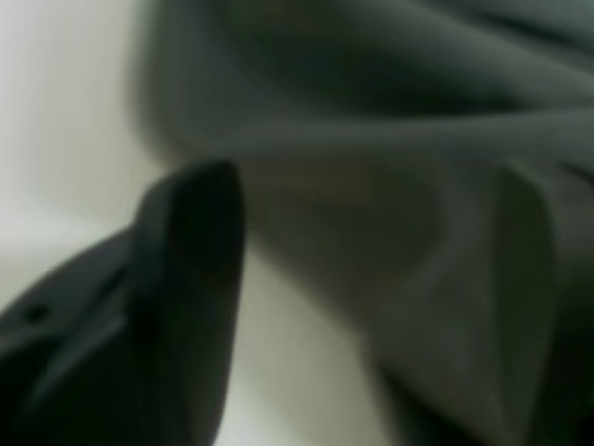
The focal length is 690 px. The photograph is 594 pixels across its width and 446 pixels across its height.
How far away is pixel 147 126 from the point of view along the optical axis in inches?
6.21

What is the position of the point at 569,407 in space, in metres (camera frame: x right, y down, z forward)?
(0.035, 0.024, 0.085)

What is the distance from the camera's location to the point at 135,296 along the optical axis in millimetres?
88

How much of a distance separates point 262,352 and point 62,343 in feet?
0.275

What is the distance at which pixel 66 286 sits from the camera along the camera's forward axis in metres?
0.090

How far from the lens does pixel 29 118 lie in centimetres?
16.0

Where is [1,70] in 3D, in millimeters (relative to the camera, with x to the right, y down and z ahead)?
(-63, -33, 160)

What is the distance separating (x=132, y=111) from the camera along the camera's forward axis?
0.524ft

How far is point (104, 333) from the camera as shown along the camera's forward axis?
0.083 meters

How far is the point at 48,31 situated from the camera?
0.528 feet

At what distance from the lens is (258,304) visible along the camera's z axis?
6.15 inches

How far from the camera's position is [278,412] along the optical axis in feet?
0.528

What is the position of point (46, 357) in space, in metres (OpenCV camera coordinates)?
(-0.027, 0.015, 0.078)
